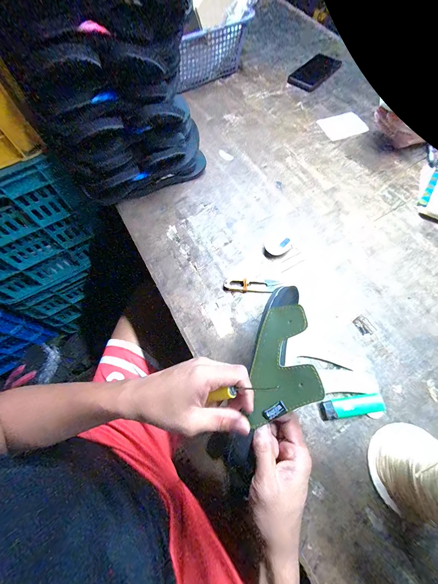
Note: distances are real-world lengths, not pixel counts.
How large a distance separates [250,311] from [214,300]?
0.062 metres

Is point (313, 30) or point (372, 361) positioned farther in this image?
point (313, 30)

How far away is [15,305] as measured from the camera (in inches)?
25.35

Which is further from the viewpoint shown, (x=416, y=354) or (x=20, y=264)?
(x=20, y=264)

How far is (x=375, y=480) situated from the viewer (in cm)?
30.3

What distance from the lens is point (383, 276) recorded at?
420 mm

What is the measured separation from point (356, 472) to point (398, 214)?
1.477 ft

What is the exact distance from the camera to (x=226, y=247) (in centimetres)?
45.3

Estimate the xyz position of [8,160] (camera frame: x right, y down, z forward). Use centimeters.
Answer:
(-35.4, -22.1, 40.7)

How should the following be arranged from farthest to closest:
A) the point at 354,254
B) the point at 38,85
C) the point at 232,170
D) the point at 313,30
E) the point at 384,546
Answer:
1. the point at 313,30
2. the point at 232,170
3. the point at 354,254
4. the point at 38,85
5. the point at 384,546

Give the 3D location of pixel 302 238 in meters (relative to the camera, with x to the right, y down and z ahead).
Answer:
(0.155, -0.101, 0.453)

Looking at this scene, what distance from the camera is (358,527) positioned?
0.937ft

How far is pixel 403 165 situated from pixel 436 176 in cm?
6.5

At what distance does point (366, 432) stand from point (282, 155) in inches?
21.29

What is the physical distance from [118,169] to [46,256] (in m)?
0.320

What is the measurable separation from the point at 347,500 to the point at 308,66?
945 mm

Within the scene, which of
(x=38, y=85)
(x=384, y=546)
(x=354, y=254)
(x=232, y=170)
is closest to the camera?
(x=384, y=546)

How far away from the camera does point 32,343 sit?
784mm

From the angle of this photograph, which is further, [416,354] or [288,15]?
[288,15]

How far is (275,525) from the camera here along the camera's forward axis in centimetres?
22.2

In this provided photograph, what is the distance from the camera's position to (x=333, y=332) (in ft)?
1.249

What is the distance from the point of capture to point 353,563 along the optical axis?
274mm

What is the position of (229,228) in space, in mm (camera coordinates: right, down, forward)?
(21, -123, 472)
